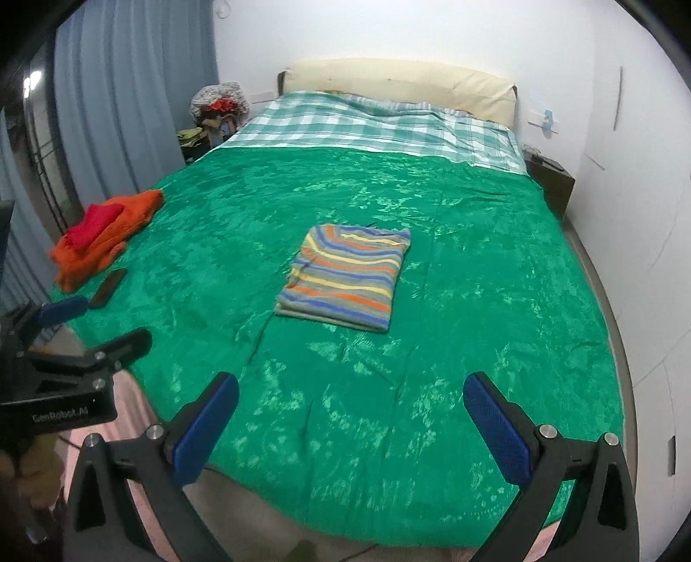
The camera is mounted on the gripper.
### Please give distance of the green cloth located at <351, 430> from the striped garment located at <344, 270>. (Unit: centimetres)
30.6cm

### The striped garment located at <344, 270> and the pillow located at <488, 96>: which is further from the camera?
the pillow

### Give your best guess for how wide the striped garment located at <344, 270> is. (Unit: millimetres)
211mm

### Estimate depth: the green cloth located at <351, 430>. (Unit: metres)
0.315m

